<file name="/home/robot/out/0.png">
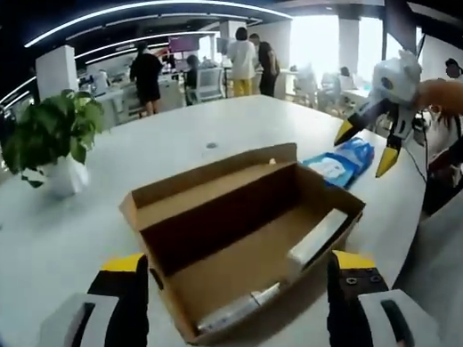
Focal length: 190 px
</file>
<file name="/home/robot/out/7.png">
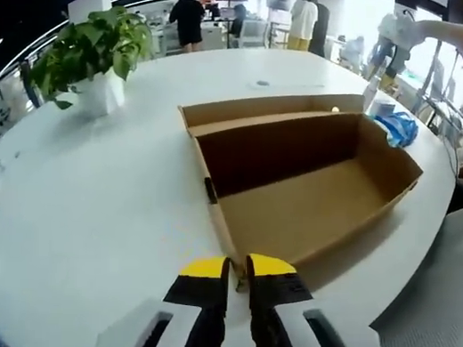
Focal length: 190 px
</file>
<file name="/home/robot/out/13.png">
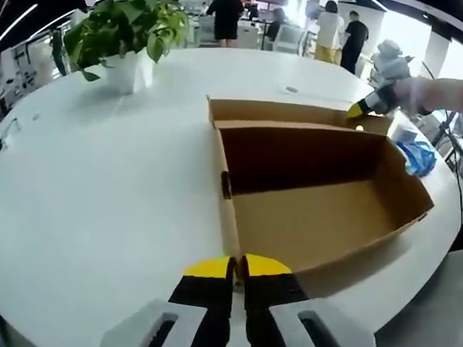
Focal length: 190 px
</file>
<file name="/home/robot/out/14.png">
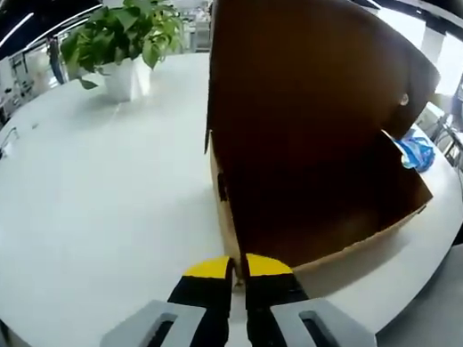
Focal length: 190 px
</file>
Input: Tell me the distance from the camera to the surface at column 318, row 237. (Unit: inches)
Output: 8.2
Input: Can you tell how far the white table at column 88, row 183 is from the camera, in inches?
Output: 9.9
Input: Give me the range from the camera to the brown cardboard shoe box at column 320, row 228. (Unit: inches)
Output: 8.5
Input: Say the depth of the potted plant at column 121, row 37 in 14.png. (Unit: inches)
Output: 11.3
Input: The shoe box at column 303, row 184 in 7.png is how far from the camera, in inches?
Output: 10.5
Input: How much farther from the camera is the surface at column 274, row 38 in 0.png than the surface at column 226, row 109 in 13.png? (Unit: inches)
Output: 170.0
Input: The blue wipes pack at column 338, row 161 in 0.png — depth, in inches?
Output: 17.2
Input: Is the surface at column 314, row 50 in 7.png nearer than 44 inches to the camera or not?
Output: no
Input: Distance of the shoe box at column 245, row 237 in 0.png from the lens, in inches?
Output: 12.0
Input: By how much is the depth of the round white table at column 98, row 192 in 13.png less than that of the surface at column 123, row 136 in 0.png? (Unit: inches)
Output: 19.9
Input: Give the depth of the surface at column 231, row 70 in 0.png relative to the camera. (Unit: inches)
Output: 115.1
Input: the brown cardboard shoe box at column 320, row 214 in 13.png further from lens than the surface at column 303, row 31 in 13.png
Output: no
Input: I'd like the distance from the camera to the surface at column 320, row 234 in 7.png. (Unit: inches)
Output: 8.4
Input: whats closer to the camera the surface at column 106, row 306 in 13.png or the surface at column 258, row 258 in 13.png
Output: surface at column 258, row 258 in 13.png
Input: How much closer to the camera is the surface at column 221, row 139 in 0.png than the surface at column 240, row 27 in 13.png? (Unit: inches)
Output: 63.8
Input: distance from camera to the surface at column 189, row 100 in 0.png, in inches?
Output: 114.2
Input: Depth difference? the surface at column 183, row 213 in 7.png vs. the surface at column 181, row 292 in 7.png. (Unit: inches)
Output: 6.6
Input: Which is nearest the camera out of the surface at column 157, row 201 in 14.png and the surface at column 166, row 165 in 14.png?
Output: surface at column 157, row 201 in 14.png
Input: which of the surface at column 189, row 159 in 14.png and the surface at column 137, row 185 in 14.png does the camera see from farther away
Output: surface at column 189, row 159 in 14.png
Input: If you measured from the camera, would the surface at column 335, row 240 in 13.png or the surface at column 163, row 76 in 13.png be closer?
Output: surface at column 335, row 240 in 13.png
